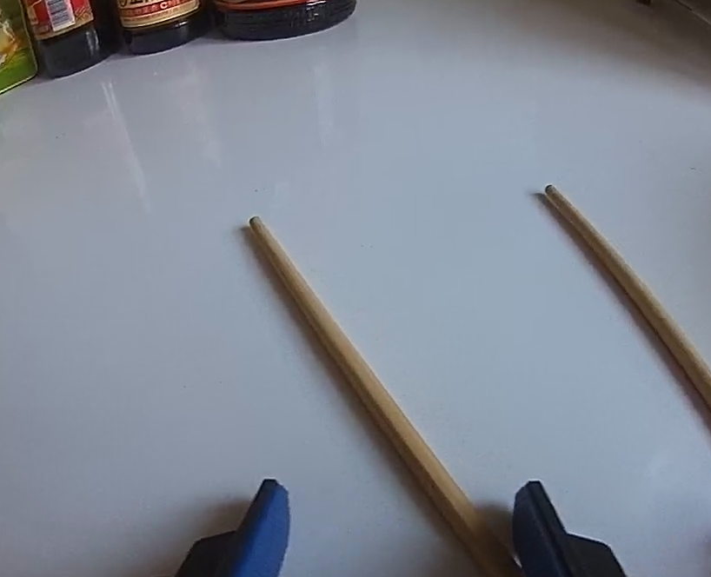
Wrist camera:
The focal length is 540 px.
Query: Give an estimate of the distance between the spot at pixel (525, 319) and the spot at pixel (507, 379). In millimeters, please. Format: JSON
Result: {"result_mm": 24}
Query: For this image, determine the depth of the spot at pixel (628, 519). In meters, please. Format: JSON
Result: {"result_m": 0.114}
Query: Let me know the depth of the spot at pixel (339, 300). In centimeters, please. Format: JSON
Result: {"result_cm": 16.9}
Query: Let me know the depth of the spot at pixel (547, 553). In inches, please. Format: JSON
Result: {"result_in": 3.3}
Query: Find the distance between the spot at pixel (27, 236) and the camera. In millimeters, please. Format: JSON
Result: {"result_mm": 210}
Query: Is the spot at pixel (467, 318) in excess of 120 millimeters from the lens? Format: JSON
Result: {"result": true}
